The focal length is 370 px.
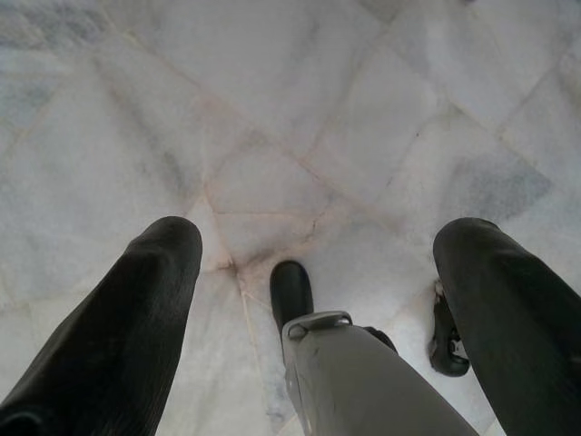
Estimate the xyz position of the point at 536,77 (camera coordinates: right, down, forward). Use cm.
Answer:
(43.2, -24.8, 64.8)

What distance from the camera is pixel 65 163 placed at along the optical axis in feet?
2.029

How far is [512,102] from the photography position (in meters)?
0.646

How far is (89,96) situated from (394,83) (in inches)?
20.40

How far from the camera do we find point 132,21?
62.0 cm

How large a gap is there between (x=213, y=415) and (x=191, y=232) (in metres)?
0.625

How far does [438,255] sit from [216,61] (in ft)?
2.008

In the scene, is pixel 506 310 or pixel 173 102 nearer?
pixel 506 310

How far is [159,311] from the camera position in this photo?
0.230 ft

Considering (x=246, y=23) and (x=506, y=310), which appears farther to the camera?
(x=246, y=23)

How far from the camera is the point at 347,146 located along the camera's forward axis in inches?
24.84

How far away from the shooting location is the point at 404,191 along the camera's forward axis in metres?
0.635

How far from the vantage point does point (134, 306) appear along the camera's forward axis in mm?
65

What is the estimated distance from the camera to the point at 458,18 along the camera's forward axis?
2.109ft

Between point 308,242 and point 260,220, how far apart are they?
89 mm

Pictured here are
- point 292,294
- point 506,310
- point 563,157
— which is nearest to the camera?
point 506,310

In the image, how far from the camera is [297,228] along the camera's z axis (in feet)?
2.055

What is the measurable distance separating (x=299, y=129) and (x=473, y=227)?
0.556 metres

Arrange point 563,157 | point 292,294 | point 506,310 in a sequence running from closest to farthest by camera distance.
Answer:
1. point 506,310
2. point 292,294
3. point 563,157

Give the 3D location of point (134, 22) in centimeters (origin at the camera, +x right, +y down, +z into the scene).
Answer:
(-26.5, -33.0, 62.0)

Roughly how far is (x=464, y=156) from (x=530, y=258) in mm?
629

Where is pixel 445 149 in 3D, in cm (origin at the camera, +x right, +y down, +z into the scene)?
(26.6, -11.8, 63.9)
